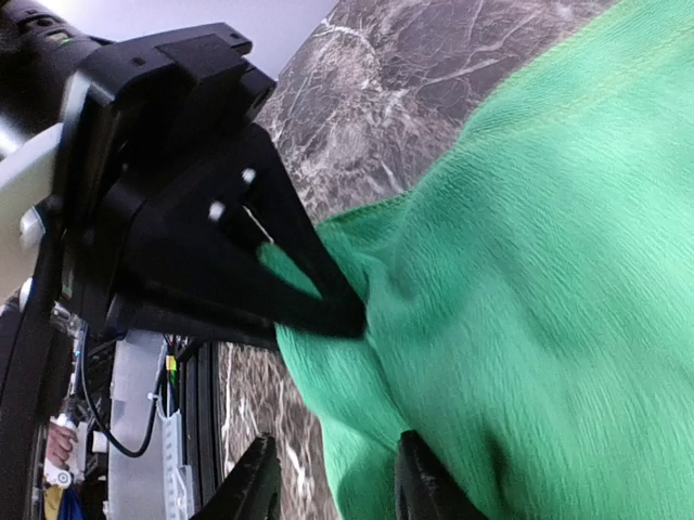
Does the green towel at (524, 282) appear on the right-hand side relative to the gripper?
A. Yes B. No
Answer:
A. Yes
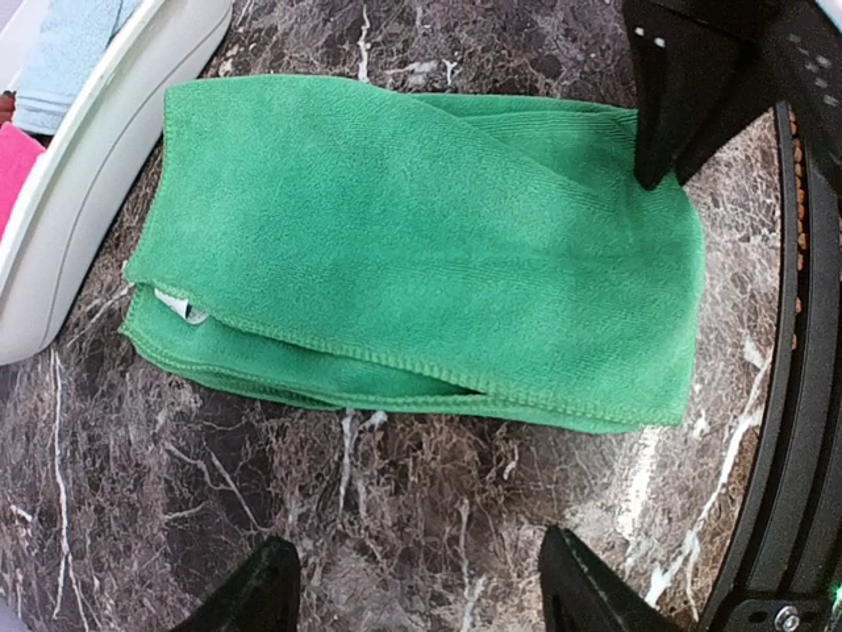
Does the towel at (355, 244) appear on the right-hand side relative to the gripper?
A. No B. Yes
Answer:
A. No
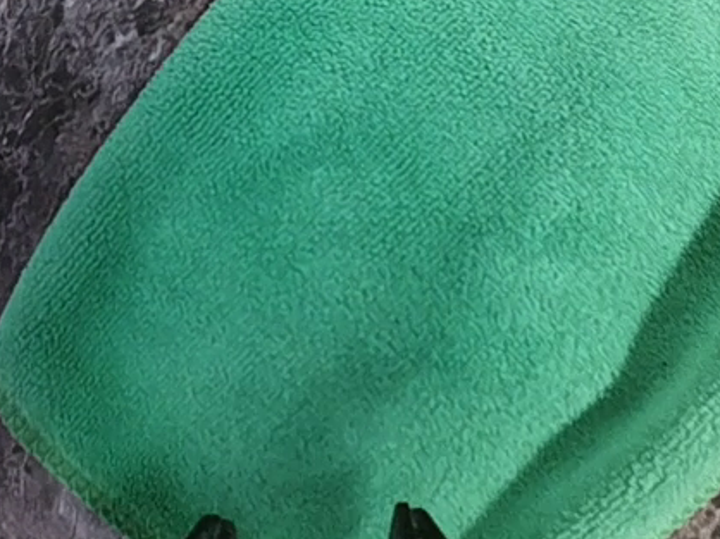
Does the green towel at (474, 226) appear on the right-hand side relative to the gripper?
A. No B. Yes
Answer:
B. Yes
